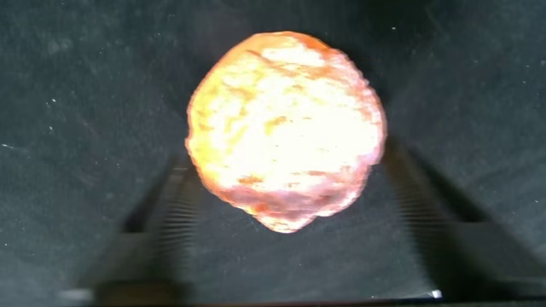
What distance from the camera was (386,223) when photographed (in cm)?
17.8

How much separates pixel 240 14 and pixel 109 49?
5.2cm

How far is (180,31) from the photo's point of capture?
10.3cm

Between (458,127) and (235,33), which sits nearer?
(235,33)

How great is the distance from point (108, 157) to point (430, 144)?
0.538 ft

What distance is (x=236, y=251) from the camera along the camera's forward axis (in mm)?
192

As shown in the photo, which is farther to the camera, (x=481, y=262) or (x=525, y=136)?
(x=525, y=136)

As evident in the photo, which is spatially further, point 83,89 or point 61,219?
point 61,219

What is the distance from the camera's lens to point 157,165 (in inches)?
5.53

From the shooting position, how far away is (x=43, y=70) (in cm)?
10.7

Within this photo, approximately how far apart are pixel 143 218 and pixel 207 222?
0.308ft

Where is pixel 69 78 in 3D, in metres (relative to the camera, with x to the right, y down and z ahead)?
(-0.080, -0.030, 0.110)

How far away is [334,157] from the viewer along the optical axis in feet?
0.258

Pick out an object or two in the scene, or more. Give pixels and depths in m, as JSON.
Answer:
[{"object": "shell", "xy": [286, 127], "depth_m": 0.074}]

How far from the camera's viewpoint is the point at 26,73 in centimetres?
10.8

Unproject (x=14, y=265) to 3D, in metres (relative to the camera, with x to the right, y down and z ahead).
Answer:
(-0.169, 0.075, 0.182)

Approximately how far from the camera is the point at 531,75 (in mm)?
125

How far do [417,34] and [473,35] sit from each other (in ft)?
0.080
